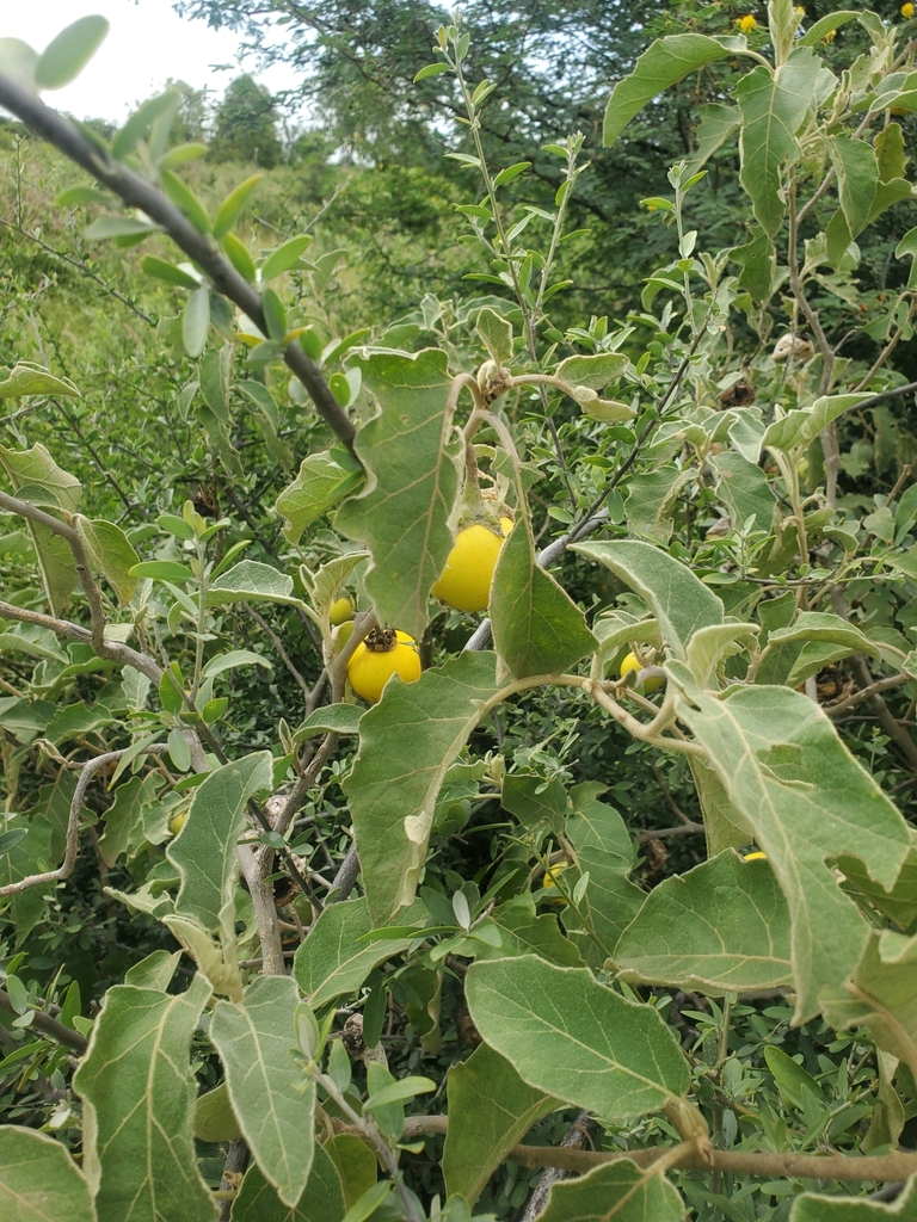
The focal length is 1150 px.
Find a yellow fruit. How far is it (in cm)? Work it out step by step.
Location: (471, 567)
Edges: (453, 606), (500, 518)
Apparent size = √((500 − 453)² + (606 − 518)²) = 100 px
Real size ≈ 3.4 cm
Depth = focal length × real size ÷ apparent size = 1150 × 3.4 ÷ 100 = 39.1 cm
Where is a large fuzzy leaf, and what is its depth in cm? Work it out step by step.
Location: (410, 772)
Edges: (373, 921), (454, 658)
Apparent size = √((454 − 373)² + (921 − 658)²) = 275 px
Real size ≈ 8.0 cm
Depth = focal length × real size ÷ apparent size = 1150 × 8.0 ÷ 275 = 33.5 cm
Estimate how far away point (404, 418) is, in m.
0.31
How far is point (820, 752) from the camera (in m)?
0.29
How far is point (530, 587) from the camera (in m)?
0.33
